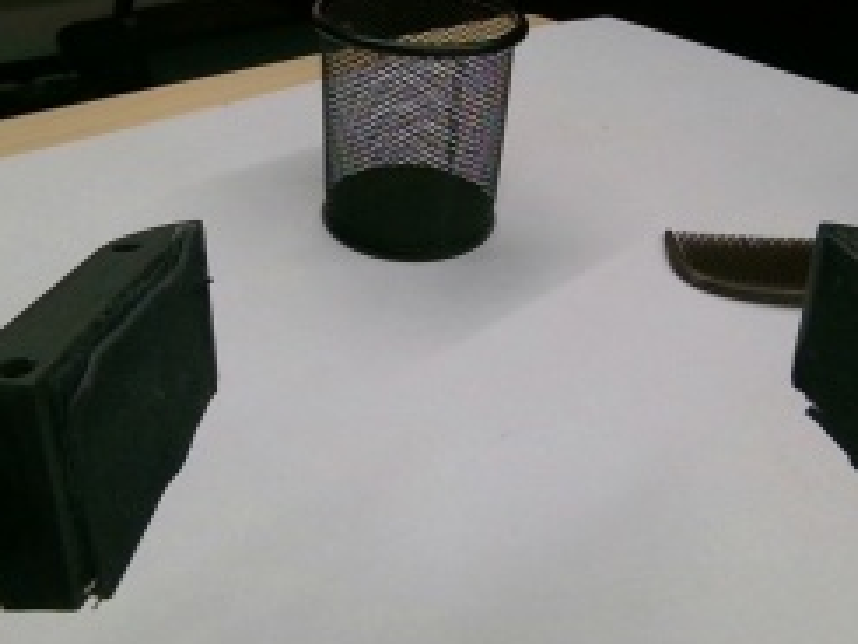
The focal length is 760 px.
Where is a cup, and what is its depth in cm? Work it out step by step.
Pixel: (436, 145)
Opposite edges: (323, 122), (502, 122)
Span in the image = 502 − 323 = 179 px
Physical span ≈ 7.5 cm
Depth = focal length × physical span ÷ span in the image = 760 × 7.5 ÷ 179 = 31.8 cm
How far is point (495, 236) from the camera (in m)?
0.365
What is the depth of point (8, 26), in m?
1.500
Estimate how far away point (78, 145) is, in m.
0.408
